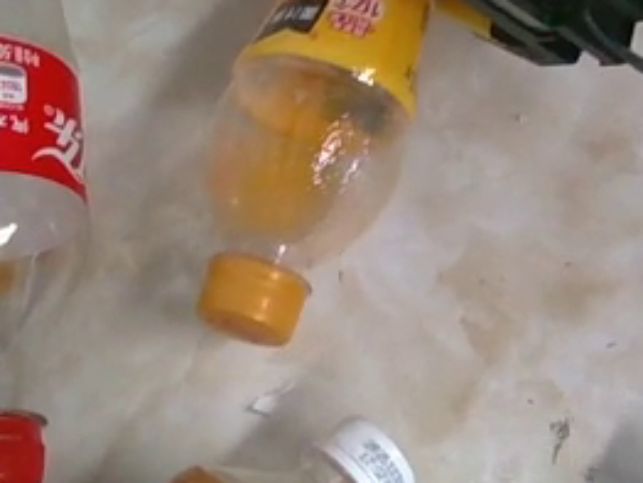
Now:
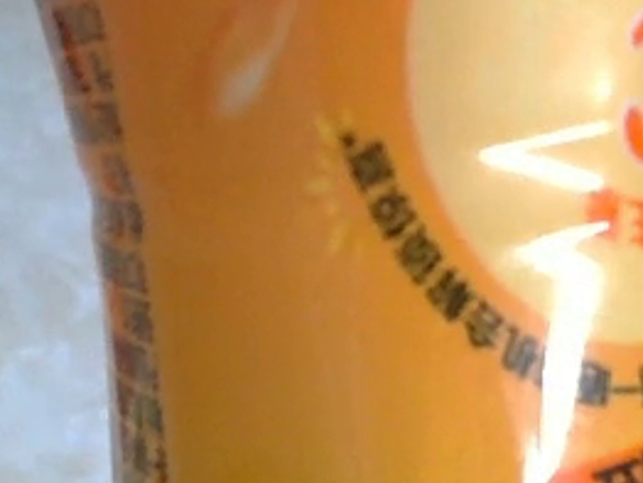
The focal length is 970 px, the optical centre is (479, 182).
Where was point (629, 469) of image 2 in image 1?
out of view
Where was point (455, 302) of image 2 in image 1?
out of view
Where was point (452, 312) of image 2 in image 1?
out of view
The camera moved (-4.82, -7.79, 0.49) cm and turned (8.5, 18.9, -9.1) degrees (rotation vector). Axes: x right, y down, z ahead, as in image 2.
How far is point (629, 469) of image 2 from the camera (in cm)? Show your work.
Same point in image 1: out of view, so can't triangulate
Depth ≈ 5.3 cm
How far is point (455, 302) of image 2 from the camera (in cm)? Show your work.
Same point in image 1: out of view, so can't triangulate
Depth ≈ 5.0 cm
